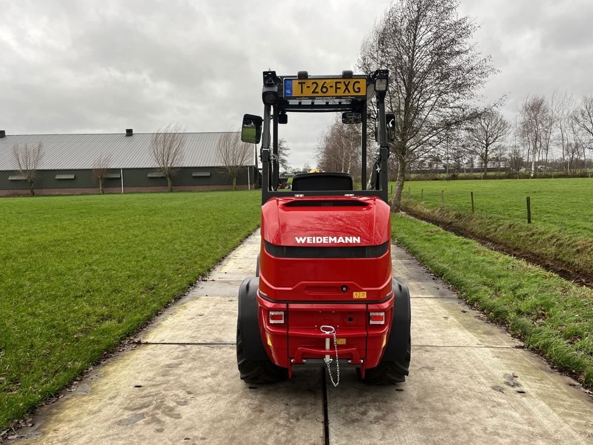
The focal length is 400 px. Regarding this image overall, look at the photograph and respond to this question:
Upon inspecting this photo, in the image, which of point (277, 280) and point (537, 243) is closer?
point (277, 280)

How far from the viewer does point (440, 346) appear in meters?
4.26

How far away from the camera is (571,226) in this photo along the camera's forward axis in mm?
10547

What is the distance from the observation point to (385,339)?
289cm

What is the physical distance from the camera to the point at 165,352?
13.6 feet

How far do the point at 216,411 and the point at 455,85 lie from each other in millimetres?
16984

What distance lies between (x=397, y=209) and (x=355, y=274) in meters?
17.1

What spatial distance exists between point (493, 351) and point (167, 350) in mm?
3358

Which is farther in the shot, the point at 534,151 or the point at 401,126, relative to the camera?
the point at 534,151

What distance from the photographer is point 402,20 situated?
54.8ft

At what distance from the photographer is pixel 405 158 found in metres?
18.4

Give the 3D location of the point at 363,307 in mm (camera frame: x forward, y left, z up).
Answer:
(2785, -461, -589)

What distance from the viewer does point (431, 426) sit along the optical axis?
2.85m

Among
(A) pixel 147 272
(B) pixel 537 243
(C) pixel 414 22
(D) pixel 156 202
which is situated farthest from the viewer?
(D) pixel 156 202

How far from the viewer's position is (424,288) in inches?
260

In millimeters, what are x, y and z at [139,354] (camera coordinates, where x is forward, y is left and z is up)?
(4112, 1608, -1350)

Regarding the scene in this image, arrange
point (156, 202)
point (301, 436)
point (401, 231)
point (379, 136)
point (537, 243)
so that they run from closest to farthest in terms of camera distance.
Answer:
1. point (301, 436)
2. point (379, 136)
3. point (537, 243)
4. point (401, 231)
5. point (156, 202)

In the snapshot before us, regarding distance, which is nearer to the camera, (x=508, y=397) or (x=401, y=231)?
(x=508, y=397)

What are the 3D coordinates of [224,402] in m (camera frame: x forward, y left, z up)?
(3.17, 0.56, -1.42)

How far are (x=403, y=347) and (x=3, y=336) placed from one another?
4.11m

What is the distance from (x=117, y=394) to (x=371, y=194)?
2.70 metres

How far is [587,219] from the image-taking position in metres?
11.8

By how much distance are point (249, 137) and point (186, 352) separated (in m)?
2.27
